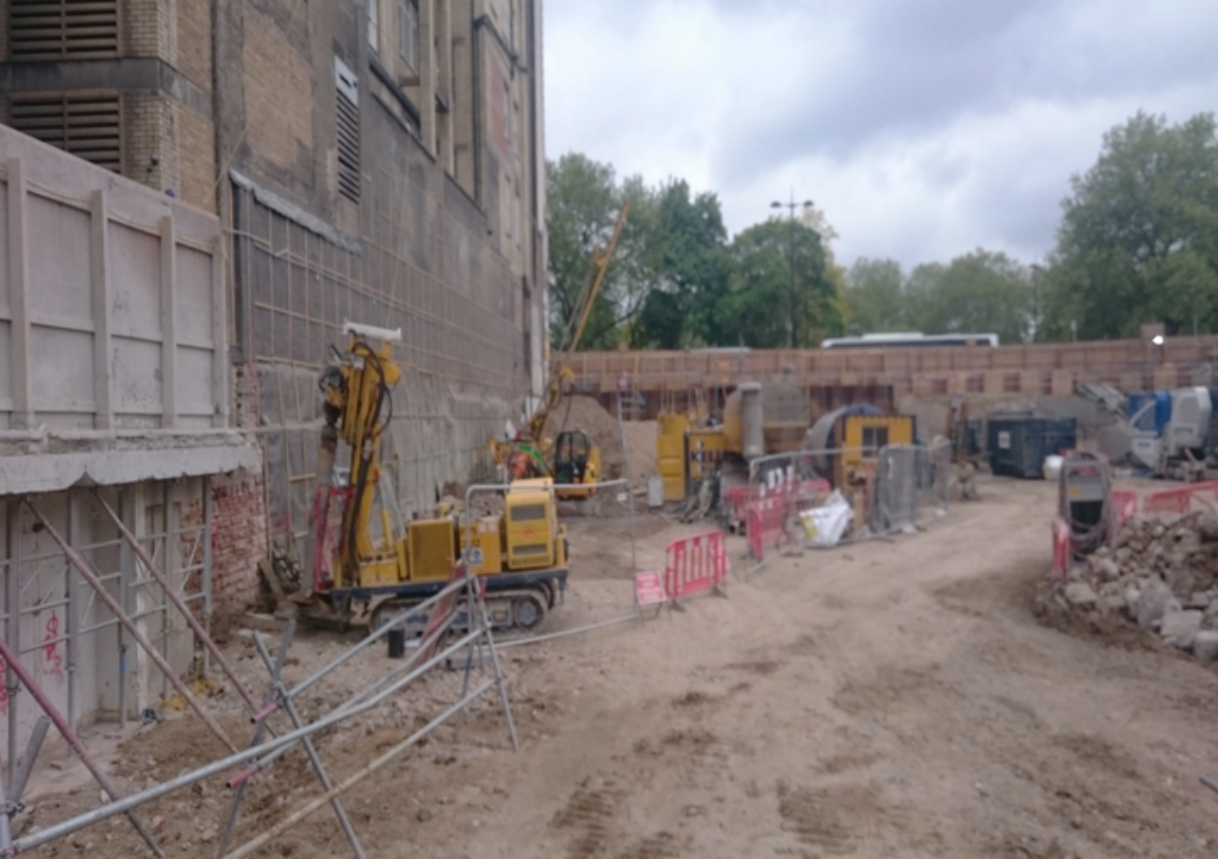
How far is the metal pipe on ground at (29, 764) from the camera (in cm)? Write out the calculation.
Endpoints: (46, 714), (12, 802)
True span ≈ 39.5 cm
Span in pixels = √((46 - 12)² + (802 - 714)²) = 94 px
Focal length ≈ 990 px
Depth = focal length × true span / span in pixels = 990 × 39.5 / 94 = 416.0 cm
